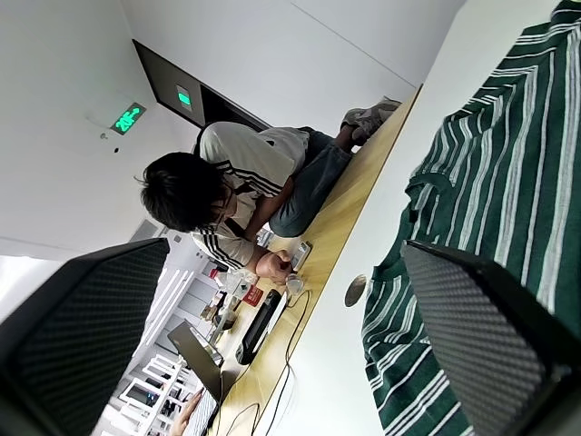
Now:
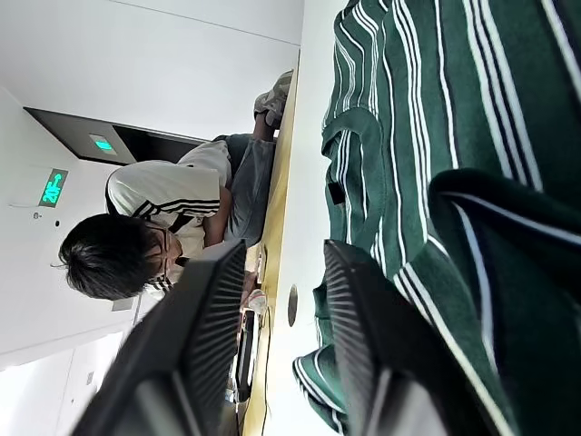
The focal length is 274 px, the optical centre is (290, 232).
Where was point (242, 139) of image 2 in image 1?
[324, 140]
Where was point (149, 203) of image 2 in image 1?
[228, 163]
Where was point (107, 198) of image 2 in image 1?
[197, 142]
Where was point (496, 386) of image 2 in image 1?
out of view
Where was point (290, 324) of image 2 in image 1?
[348, 305]
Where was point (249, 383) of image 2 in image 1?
[253, 351]
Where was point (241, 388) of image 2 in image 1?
[246, 352]
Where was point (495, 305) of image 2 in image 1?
moved
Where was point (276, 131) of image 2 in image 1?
[356, 146]
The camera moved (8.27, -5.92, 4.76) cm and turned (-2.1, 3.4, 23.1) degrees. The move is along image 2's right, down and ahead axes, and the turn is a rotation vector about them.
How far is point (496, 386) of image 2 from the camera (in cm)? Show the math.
Same point in image 1: out of view, so can't triangulate
Depth ≈ 7.3 cm
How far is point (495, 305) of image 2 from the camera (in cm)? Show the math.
Same point in image 1: it moved, so can't triangulate
Depth ≈ 7.4 cm
